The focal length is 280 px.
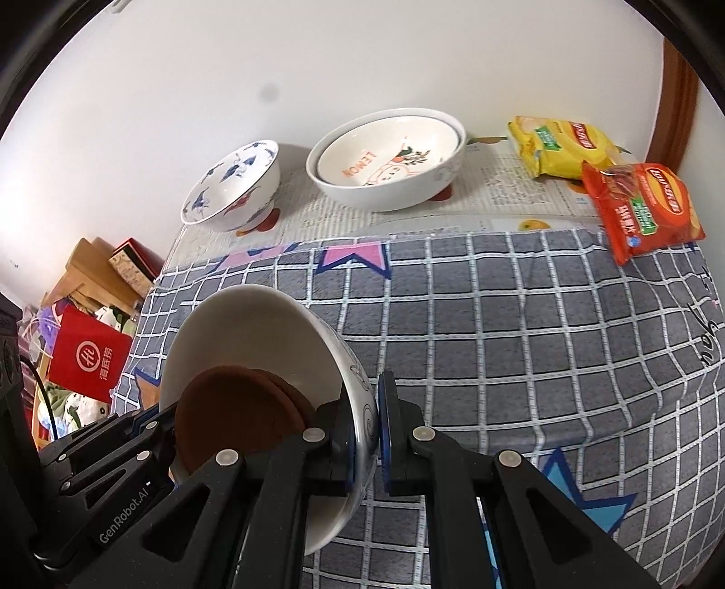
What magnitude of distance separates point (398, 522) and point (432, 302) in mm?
193

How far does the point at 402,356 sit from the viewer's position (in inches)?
9.27

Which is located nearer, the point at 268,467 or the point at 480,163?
the point at 268,467

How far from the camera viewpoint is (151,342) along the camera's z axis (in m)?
0.334

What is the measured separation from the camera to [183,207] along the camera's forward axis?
13.66 inches

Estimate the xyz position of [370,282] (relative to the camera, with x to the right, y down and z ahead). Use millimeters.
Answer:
(2, -27, 279)

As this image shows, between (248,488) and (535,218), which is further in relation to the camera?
(535,218)

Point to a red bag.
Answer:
(85, 358)

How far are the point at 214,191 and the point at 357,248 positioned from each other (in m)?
0.307

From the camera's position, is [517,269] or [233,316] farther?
[517,269]

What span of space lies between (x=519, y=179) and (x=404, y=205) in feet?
0.534

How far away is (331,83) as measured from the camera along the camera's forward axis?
11.87 inches

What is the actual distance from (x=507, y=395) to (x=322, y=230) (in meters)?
0.275

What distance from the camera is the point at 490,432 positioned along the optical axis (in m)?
0.182

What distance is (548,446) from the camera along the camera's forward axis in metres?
0.161

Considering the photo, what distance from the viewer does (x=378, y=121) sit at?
13.35 inches

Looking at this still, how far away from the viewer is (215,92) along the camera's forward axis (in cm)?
29.0

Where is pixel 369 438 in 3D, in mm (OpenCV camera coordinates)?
(0, 43, 85)
